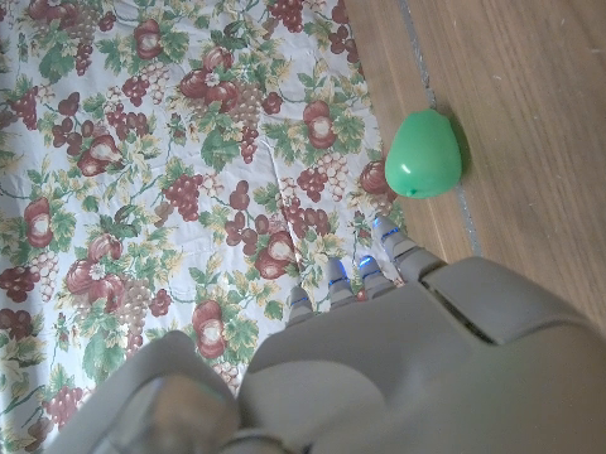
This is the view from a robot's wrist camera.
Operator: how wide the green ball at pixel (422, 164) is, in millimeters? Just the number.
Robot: 62
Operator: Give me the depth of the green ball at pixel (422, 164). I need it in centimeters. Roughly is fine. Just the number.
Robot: 24
